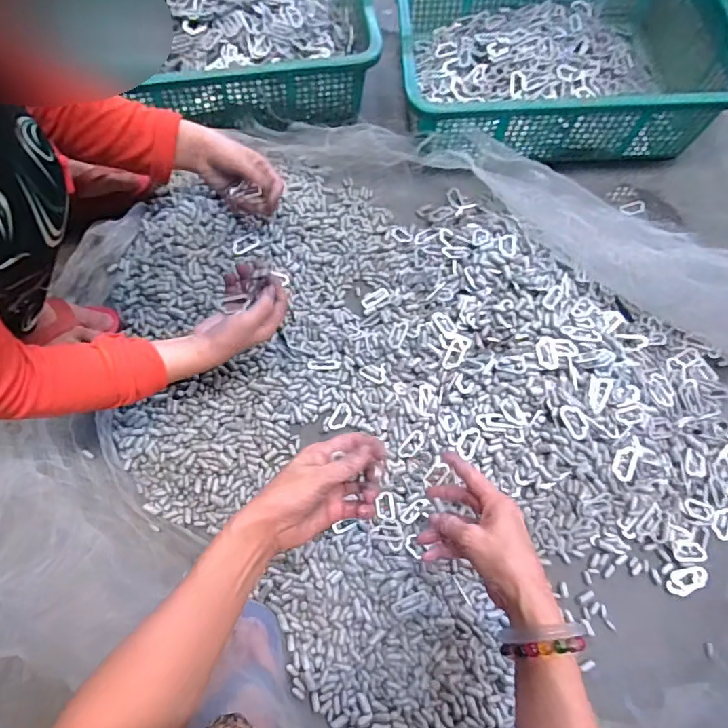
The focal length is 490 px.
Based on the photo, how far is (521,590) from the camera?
367 mm

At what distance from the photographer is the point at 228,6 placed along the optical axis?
0.790 metres

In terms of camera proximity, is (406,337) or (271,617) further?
(406,337)

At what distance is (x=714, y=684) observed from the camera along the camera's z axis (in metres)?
0.517

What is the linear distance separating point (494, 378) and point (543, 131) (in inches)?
16.07

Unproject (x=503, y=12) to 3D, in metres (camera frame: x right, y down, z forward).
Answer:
(0.228, -0.583, 0.923)

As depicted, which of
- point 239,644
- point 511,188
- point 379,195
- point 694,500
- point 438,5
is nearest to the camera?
point 239,644

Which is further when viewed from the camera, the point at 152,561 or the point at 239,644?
the point at 152,561

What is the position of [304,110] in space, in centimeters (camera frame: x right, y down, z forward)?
(-9.8, -39.3, 81.8)

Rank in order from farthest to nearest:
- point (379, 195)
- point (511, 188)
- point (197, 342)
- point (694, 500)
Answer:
point (379, 195) → point (511, 188) → point (694, 500) → point (197, 342)

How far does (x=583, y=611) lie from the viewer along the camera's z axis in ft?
1.792

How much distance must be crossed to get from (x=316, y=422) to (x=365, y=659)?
0.921ft

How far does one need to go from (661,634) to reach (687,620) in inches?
1.30

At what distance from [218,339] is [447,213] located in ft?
1.382

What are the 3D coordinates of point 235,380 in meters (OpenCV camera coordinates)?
(-0.168, 0.024, 0.631)

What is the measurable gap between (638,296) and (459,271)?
0.236 metres

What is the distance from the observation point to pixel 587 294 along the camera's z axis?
68.5 cm

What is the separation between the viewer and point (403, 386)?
0.639 metres

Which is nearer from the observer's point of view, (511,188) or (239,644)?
(239,644)

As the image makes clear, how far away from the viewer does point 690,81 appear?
0.830 m

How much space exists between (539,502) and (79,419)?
582 millimetres

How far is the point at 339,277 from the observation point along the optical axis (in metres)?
0.728

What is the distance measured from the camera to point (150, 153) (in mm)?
628
